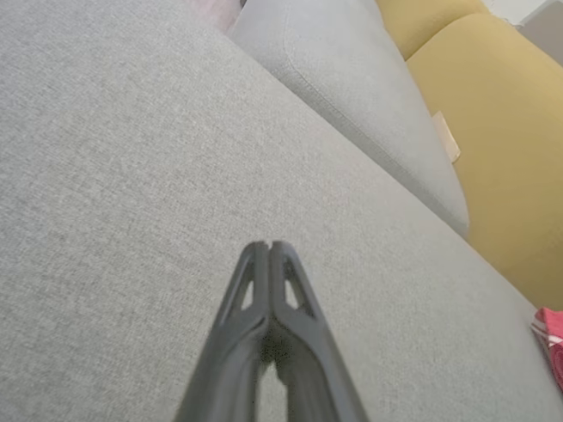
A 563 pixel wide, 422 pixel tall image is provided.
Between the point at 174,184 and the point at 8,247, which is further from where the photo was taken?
the point at 174,184

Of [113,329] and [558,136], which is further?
[558,136]

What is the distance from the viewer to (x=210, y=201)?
0.791 ft

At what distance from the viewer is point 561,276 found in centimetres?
80.6

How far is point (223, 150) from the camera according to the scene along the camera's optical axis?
10.94 inches

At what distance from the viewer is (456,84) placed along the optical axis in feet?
4.299

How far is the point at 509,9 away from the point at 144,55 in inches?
84.60

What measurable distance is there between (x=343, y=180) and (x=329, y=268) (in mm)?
120

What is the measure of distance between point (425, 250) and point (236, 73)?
250 mm

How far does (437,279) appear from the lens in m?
0.401

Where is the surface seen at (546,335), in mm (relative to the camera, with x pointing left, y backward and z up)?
(-330, -525, -156)

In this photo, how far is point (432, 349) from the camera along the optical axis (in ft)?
1.045

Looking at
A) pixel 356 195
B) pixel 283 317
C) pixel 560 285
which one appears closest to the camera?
pixel 283 317

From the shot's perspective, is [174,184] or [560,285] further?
[560,285]

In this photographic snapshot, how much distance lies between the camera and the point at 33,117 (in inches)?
7.54

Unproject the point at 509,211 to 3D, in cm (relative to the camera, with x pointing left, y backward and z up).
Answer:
(-47.0, -87.9, -0.2)

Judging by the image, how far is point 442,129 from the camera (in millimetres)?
1207

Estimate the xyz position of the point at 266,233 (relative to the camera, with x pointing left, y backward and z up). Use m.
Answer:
(0.009, -0.261, -0.014)

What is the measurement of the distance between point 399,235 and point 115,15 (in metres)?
0.298

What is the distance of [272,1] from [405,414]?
0.916 metres

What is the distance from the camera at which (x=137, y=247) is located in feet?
0.631

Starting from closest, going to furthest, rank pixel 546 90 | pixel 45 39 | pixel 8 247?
pixel 8 247 < pixel 45 39 < pixel 546 90

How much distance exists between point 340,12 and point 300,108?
71.5 cm
